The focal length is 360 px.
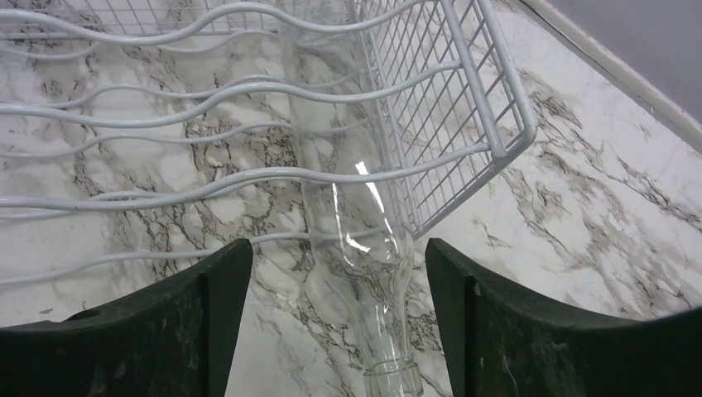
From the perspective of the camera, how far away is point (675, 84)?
33.9cm

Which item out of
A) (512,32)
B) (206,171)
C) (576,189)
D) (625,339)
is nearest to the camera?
(625,339)

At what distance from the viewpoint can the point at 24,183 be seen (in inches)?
9.03

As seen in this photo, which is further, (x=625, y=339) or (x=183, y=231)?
(x=183, y=231)

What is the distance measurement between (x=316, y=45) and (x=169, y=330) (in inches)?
10.81

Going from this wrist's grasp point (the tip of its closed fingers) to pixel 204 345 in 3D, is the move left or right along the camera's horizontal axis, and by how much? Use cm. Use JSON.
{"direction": "left", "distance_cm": 3.6}

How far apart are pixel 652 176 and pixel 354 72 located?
0.28 meters

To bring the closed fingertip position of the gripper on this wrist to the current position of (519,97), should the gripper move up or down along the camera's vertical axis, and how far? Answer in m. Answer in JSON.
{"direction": "up", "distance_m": 0.054}

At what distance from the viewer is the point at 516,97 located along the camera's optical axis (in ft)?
0.40

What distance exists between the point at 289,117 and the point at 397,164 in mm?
91

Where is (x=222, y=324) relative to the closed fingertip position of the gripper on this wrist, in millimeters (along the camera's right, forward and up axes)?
(-36, -36, -20)

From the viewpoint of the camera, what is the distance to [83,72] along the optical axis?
0.26 m

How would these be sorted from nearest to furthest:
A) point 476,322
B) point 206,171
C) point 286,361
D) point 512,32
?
point 476,322 < point 286,361 < point 206,171 < point 512,32

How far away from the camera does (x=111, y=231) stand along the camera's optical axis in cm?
22.7

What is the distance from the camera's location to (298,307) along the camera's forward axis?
0.23 meters

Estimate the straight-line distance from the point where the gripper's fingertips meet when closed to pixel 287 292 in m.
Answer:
0.10

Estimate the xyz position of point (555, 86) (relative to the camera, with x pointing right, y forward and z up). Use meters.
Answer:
(0.188, 0.332, 0.107)

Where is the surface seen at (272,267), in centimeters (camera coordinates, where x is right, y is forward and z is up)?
(-5.2, 23.5, -4.4)

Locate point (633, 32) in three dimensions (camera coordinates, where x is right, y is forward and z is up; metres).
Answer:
(0.267, 0.338, 0.160)

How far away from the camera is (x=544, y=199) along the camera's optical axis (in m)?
0.29

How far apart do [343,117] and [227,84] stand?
92 millimetres

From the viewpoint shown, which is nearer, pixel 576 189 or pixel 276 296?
pixel 276 296

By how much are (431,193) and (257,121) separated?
0.463 ft

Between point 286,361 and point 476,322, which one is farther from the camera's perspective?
point 286,361

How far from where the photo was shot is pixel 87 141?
0.24m

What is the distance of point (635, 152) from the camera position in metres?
0.32

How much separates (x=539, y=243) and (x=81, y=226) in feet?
1.04
